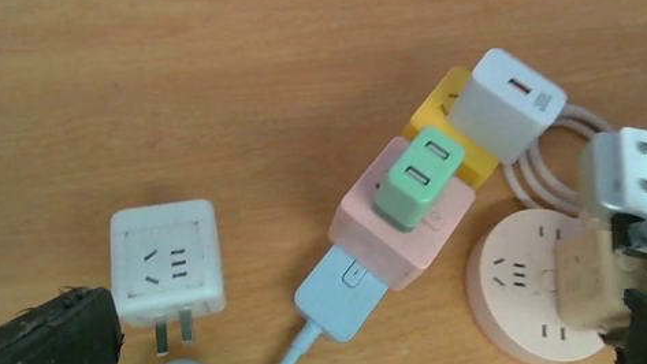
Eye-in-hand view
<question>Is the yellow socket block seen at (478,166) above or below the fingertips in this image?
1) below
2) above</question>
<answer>2</answer>
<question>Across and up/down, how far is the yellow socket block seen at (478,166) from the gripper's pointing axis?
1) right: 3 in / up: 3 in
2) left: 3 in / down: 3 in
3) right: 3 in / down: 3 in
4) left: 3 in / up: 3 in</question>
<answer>3</answer>
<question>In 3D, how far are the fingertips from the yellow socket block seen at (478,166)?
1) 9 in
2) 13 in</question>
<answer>1</answer>
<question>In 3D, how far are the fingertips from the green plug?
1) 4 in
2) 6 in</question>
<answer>2</answer>
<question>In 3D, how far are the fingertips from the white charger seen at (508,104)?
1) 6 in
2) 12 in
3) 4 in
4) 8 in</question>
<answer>4</answer>
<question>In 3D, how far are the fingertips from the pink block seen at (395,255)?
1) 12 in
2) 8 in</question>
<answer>2</answer>
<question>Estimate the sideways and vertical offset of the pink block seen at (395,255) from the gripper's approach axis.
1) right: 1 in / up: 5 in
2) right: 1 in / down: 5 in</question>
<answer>2</answer>
